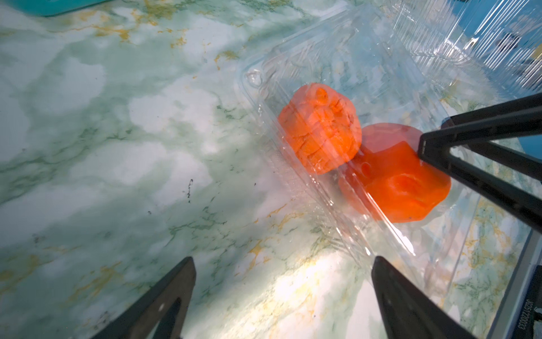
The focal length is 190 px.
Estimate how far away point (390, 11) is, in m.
0.292
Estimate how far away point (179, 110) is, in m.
0.142
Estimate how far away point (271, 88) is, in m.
0.179
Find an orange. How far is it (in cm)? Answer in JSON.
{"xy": [319, 121], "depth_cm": 12.8}
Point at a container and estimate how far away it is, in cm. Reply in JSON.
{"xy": [347, 53], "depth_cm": 23.1}
